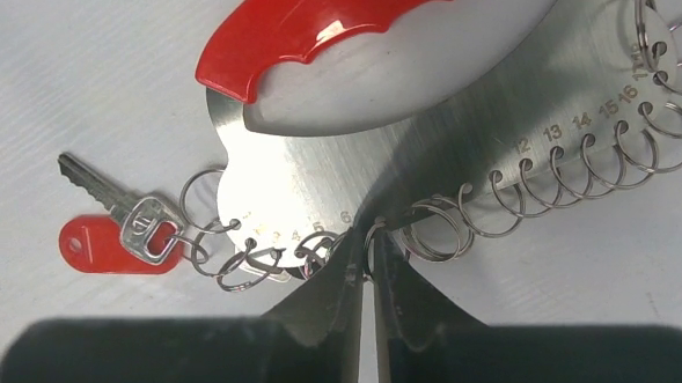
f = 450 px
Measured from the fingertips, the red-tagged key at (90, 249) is 10.6 cm away.
